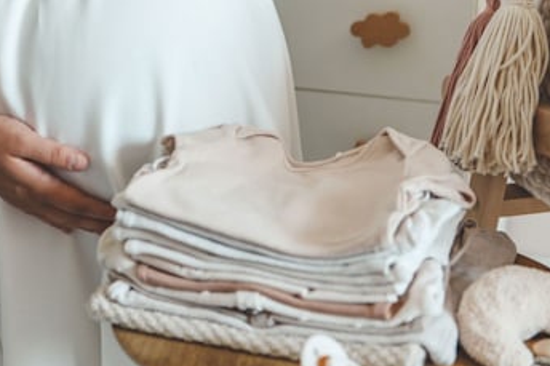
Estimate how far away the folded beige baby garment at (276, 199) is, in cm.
76.9
